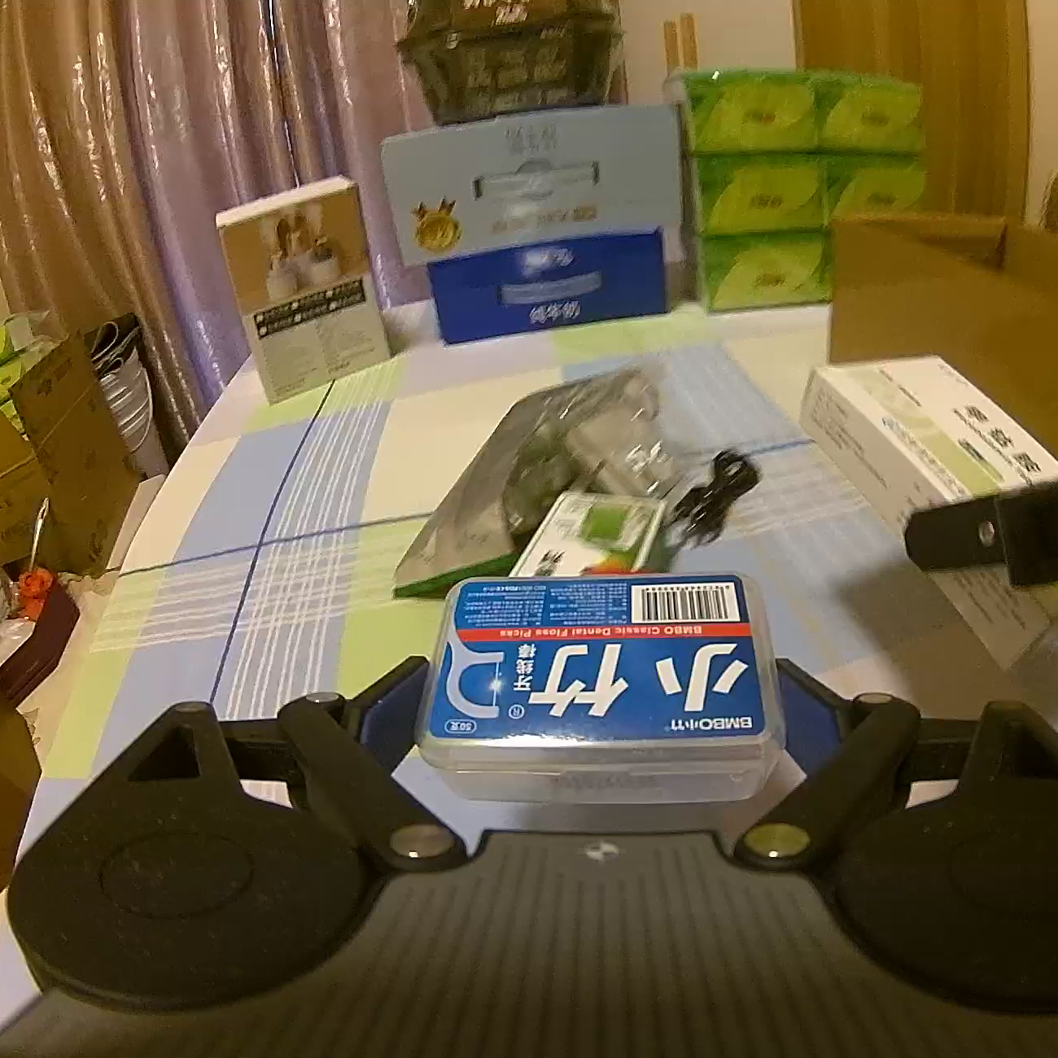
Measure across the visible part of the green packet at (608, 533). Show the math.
Actual size: about 5.9 cm
Endpoints: (534, 533), (661, 533)
Size in pixels = 661 - 534 = 127 px
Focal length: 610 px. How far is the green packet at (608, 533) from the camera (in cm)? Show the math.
Depth = focal length * actual size / size in pixels = 610 * 5.9 / 127 = 28.3 cm
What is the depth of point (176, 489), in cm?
41.0
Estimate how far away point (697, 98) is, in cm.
44.7
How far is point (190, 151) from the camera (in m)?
1.032
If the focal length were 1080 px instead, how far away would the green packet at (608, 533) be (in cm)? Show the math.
Depth = focal length * actual size / size in pixels = 1080 * 5.9 / 127 = 50.2 cm
